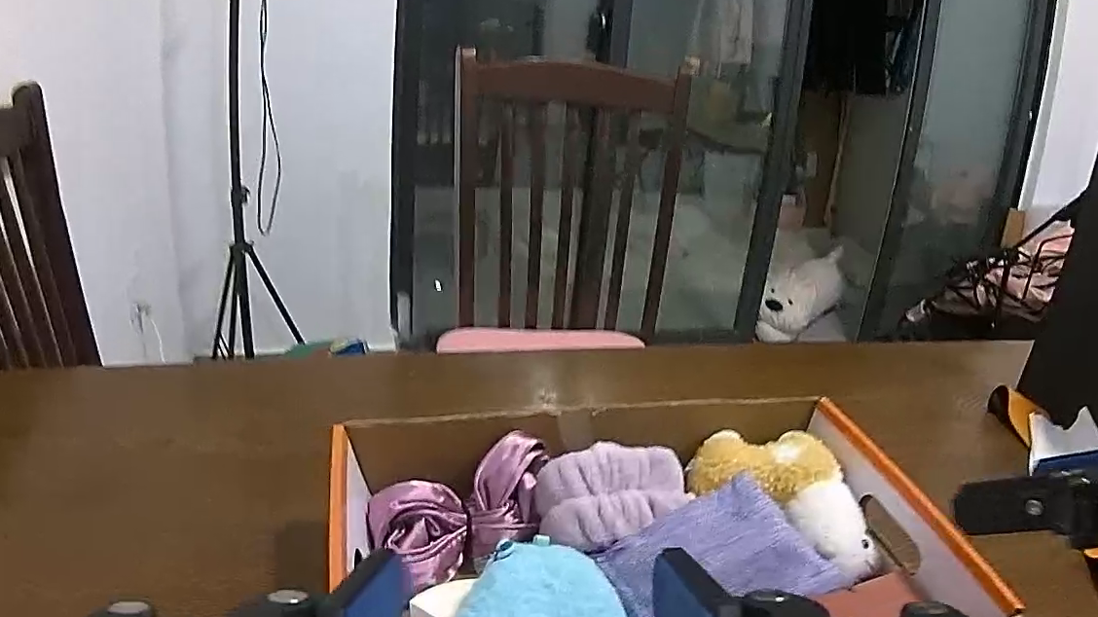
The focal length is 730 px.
(1) To put the purple satin scrunchie @ (457, 516) where the orange-rimmed cardboard box @ (914, 506) is, should it go right or left in the photo?
Options: right | left
Solution: right
(2) Someone wants to drag the lilac fluffy headband @ (607, 496) to the yellow-and-white plush dog @ (797, 491). Do they drag it right or left in the picture?
Options: left | right
Solution: right
(3) Is the lilac fluffy headband @ (607, 496) slimmer than 3 cm?
Options: No | Yes
Solution: No
